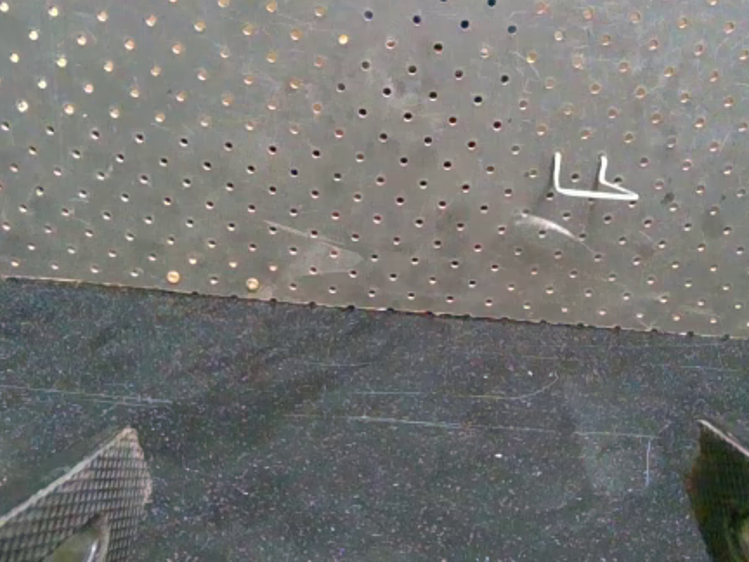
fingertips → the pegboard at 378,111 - 255 mm
